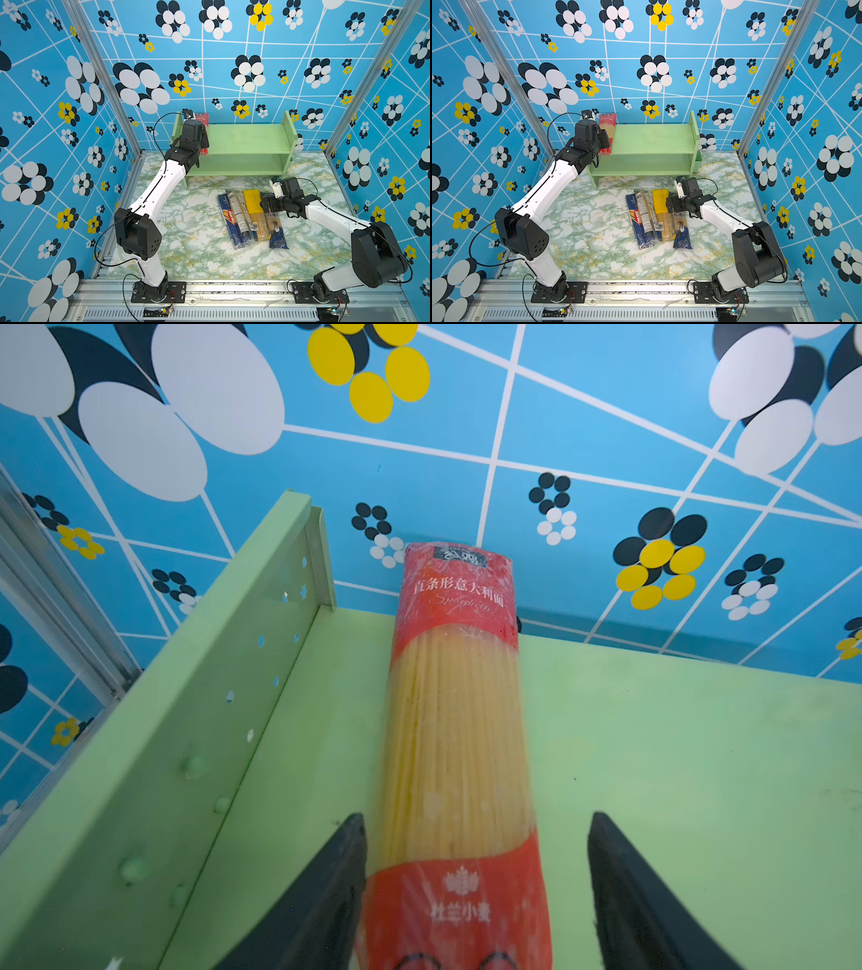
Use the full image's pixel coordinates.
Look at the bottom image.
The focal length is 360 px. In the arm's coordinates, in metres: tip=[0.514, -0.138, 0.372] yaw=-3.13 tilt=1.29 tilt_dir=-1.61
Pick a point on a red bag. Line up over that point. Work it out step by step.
Red bag: at (456, 716)
Spot straight below the gripper: (449, 879)
Error right in the picture ≈ 0.002 m
Error up in the picture ≈ 0.063 m
Picture right, in the arm's axes = (cos(yaw), sin(yaw)) = (cos(-3.13), sin(-3.13)) = (-1.000, -0.012)
Picture up, in the arm's axes = (-sin(yaw), cos(yaw)) = (0.012, -1.000)
Move = error right * picture right + error up * picture up = 0.002 * (-1.000, -0.012) + 0.063 * (0.012, -1.000) = (-0.001, -0.063) m
Goal = tip + move = (0.514, -0.138) + (-0.001, -0.063) = (0.513, -0.201) m
Distance to move = sqrt((-0.001)^2 + (-0.063)^2) = 0.063 m
Lined up to begin with (within 0.02 m)? 0.063 >= 0.02, so no
